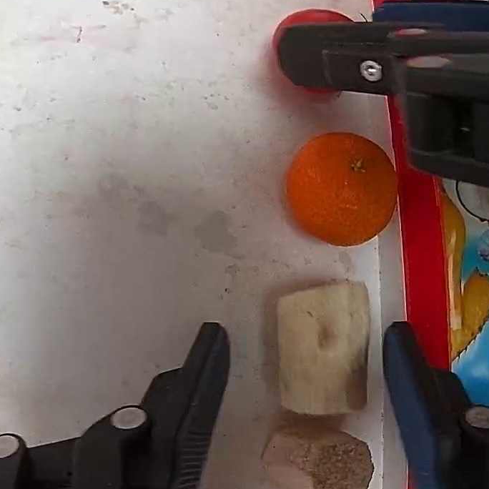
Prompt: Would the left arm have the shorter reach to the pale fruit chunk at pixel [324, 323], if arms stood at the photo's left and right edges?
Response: No.

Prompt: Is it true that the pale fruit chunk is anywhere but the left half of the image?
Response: Yes.

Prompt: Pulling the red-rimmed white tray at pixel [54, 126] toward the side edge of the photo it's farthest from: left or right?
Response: Right.

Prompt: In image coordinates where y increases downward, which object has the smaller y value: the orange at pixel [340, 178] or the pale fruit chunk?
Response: The orange.

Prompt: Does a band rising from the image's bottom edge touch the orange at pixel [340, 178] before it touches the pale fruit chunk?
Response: No.

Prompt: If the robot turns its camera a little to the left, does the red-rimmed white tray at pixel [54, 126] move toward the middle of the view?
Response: Yes.

